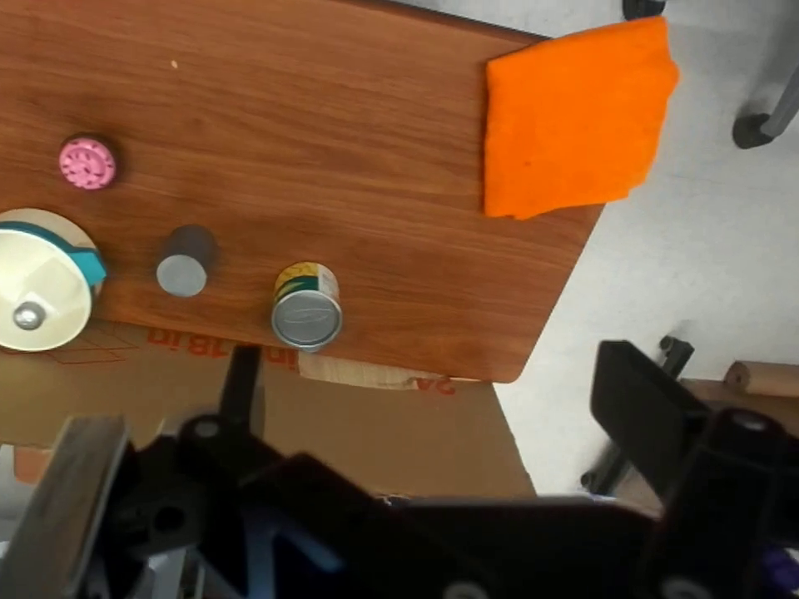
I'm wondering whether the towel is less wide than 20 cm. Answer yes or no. Yes
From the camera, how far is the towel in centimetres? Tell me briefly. Along the camera's viewing axis, the towel is 52.7 cm out.
